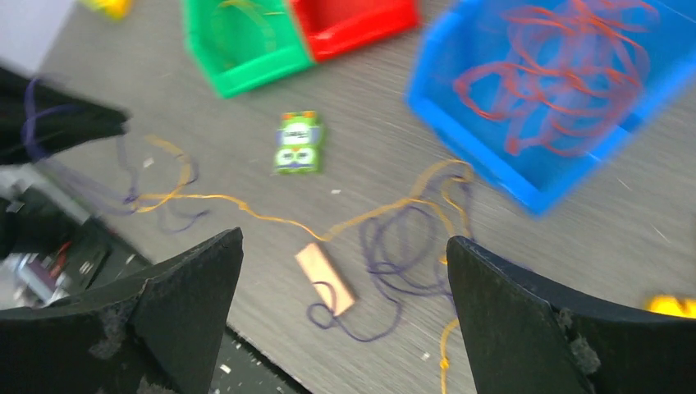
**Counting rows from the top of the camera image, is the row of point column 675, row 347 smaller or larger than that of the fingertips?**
Larger.

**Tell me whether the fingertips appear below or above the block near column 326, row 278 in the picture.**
Above.

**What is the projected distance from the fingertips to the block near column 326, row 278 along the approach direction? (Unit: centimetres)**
8.4cm.

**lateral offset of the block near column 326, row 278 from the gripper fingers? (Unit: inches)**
0.8in to the left.

